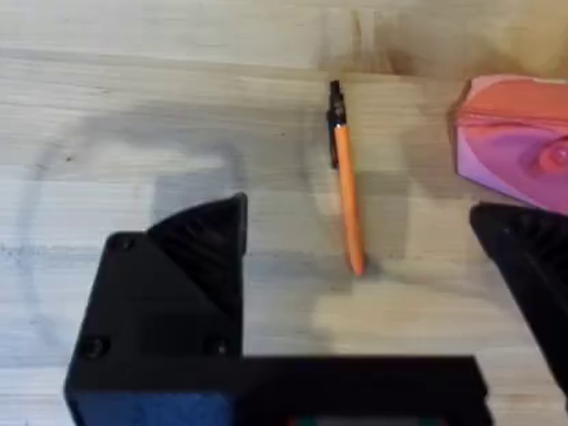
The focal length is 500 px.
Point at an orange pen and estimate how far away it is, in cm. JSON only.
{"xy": [338, 129], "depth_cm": 36.8}
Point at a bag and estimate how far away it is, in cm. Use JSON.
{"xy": [539, 151], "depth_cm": 31.6}
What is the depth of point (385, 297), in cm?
38.4
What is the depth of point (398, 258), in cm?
38.4
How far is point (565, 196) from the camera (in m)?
0.34
